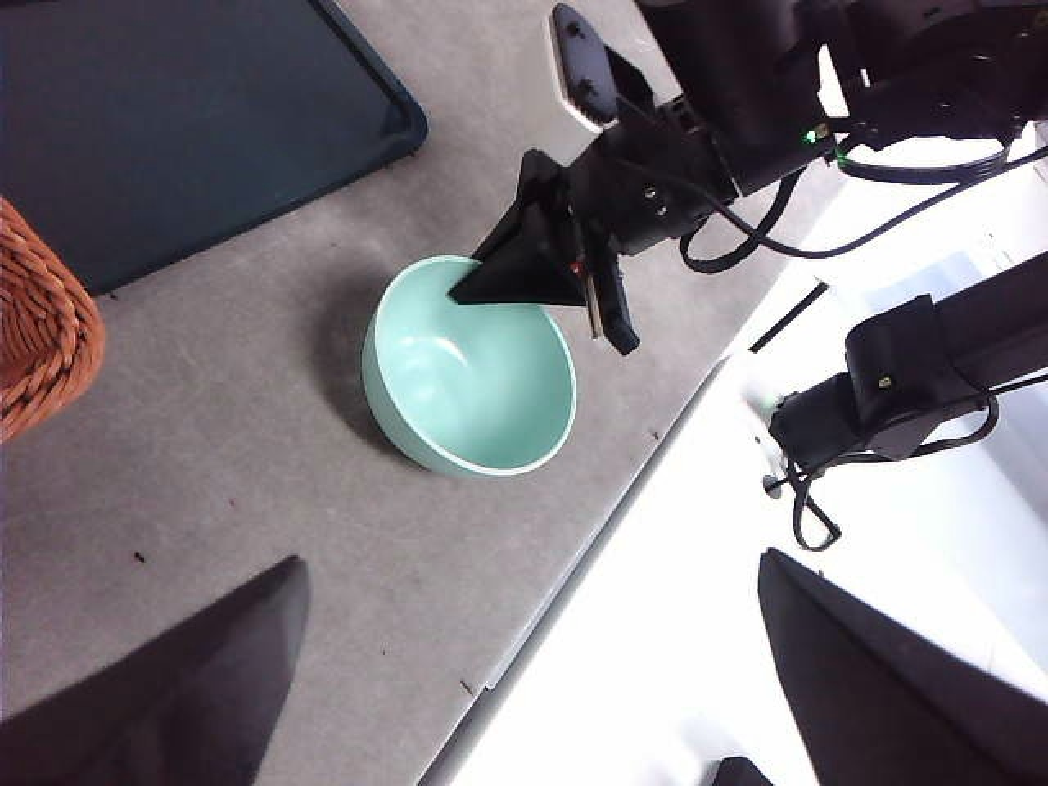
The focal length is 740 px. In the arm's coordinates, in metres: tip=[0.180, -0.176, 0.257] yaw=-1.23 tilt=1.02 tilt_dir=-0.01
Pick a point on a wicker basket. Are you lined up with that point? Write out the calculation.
Wicker basket: pixel (53, 334)
Going straight down, the gripper lands at: (249, 752)
Offset right in the picture ≈ -0.107 m
Offset up in the picture ≈ 0.123 m
Picture right, in the arm's axes = (cos(yaw), sin(yaw)) = (cos(-1.23), sin(-1.23)) = (0.334, -0.942)
Picture up, in the arm's axes = (-sin(yaw), cos(yaw)) = (0.942, 0.334)
Move = offset right × picture right + offset up × picture up = -0.107 × (0.334, -0.942) + 0.123 × (0.942, 0.334) = (0.080, 0.142) m
Goal = tip + move = (0.180, -0.176) + (0.080, 0.142) = (0.260, -0.034) m
Distance to move = √(0.080² + 0.142²) = 0.163 m
Lined up (within 0.02 m)? 0.163 ≥ 0.02, so no
